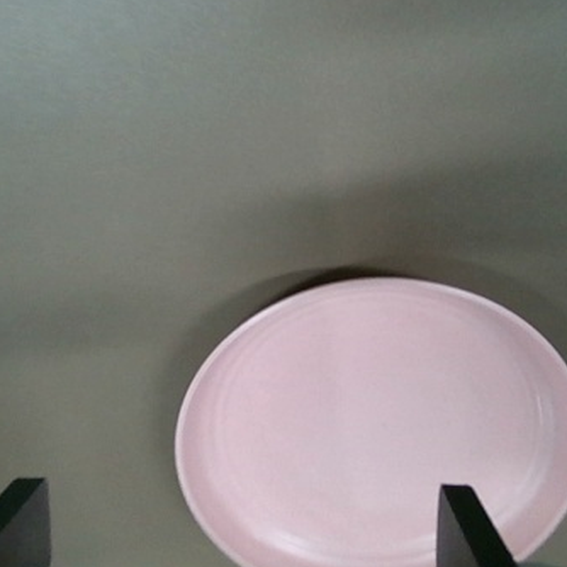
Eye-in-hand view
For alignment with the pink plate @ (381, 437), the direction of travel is right.
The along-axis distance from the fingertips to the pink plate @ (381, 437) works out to 0.17 metres.
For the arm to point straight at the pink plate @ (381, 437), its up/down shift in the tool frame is 0.04 metres down.
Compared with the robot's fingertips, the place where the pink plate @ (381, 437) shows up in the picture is higher.
